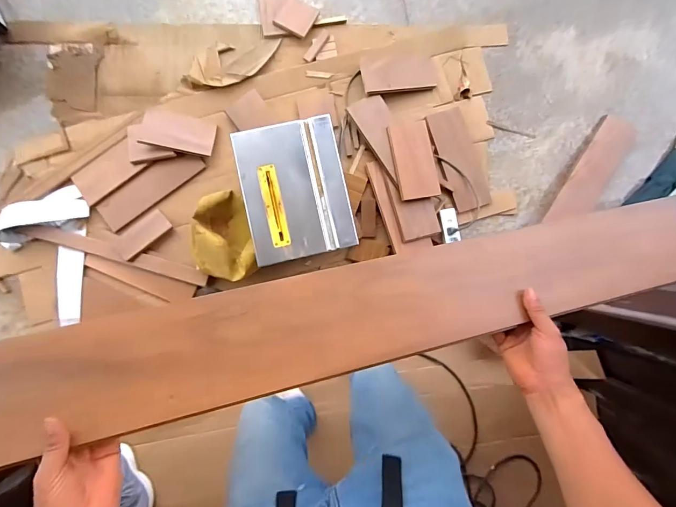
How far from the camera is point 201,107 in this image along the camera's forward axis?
1.23m

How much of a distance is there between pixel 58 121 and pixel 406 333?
1.38 metres

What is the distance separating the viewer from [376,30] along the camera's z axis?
128.8 cm

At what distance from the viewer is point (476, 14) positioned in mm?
1319

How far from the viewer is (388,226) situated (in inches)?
50.51

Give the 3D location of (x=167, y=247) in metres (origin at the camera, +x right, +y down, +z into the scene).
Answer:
(-0.577, -0.024, 1.274)

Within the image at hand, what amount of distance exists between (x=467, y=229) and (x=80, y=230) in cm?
131.7

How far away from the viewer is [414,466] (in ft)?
2.06

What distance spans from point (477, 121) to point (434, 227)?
419 millimetres

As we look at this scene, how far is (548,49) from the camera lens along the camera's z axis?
1340 mm

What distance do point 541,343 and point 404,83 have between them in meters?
1.03

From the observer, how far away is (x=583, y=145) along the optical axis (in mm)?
1358

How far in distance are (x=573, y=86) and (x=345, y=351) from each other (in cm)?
144.0

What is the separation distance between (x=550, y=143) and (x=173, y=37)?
4.567 ft

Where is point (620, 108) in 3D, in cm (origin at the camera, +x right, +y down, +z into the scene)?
(103.7, -53.6, 137.8)

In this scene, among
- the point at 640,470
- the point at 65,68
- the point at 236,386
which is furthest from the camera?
the point at 65,68

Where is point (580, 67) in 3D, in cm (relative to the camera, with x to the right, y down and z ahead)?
(88.9, -68.7, 136.6)

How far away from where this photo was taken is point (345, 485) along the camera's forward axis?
63.6 centimetres

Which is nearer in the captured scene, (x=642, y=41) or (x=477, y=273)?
(x=477, y=273)

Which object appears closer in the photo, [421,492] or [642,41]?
[421,492]

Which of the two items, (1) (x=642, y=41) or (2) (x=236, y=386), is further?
(1) (x=642, y=41)

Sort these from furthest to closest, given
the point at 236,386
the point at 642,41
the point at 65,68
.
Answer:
the point at 642,41, the point at 65,68, the point at 236,386

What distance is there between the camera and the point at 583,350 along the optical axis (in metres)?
1.19
